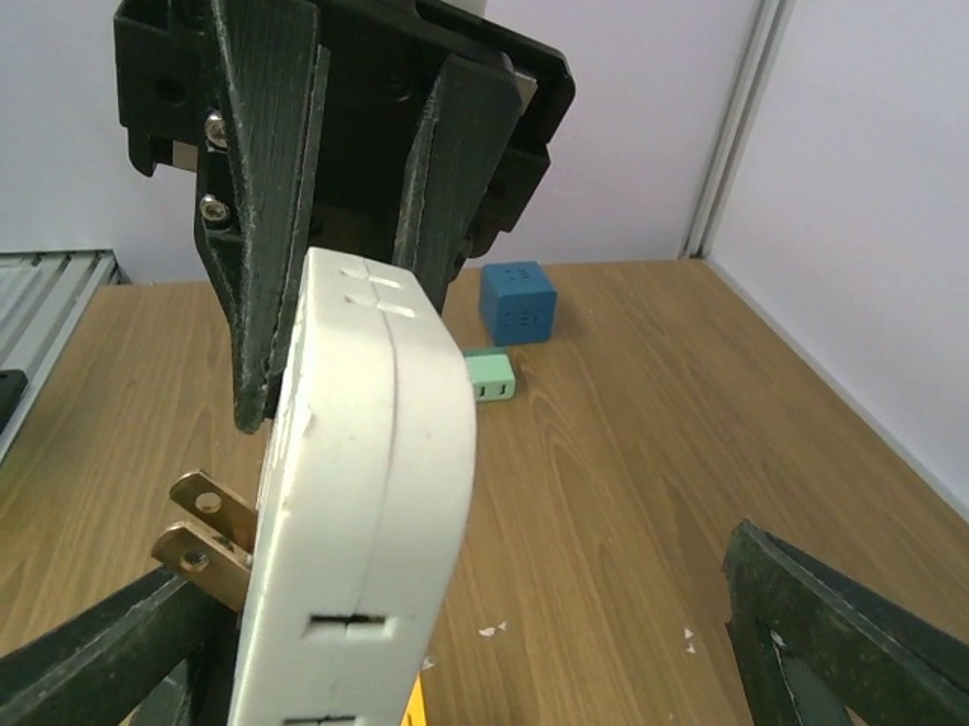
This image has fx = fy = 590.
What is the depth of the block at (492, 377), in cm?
53.2
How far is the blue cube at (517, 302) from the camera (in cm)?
57.5
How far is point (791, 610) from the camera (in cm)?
7.5
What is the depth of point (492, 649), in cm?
34.6
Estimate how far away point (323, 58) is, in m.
0.110
